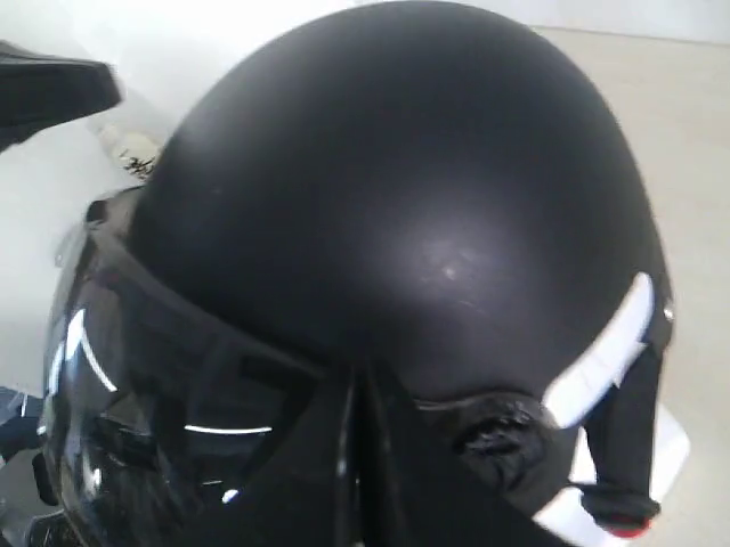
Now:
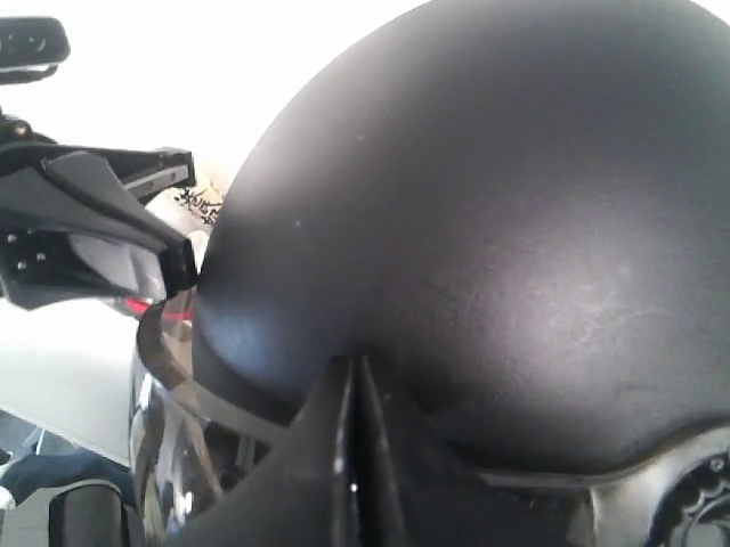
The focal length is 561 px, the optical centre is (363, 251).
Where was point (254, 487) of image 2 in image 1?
on the gripper
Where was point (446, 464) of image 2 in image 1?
on the gripper
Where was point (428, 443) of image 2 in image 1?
on the gripper
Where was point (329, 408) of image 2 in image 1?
on the gripper
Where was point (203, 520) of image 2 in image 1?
on the gripper
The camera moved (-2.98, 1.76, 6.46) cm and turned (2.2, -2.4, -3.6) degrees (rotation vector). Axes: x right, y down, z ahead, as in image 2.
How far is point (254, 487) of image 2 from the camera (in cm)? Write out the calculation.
In image 1: it moves with the camera, so can't triangulate
Estimated depth ≈ 7.2 cm
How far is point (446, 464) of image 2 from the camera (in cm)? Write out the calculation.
In image 1: it moves with the camera, so can't triangulate
Estimated depth ≈ 7.9 cm
